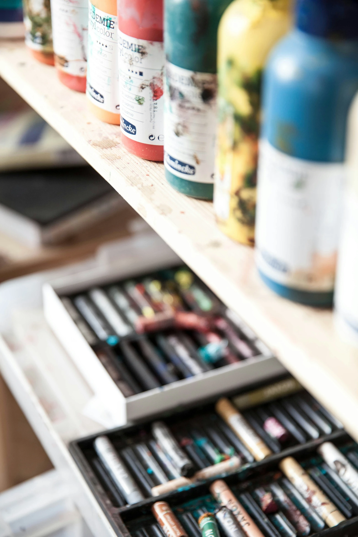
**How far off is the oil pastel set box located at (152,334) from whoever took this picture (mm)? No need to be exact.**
Roughly 836 millimetres.

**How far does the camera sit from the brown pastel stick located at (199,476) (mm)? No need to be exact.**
Roughly 696 millimetres.

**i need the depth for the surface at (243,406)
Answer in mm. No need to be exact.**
Roughly 762 millimetres.

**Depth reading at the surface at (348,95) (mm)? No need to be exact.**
Roughly 421 millimetres.

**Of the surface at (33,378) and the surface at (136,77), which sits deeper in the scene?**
The surface at (33,378).

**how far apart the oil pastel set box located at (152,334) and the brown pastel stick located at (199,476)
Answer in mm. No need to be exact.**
Roughly 173 millimetres.

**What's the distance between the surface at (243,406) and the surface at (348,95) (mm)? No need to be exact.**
Roughly 389 millimetres.

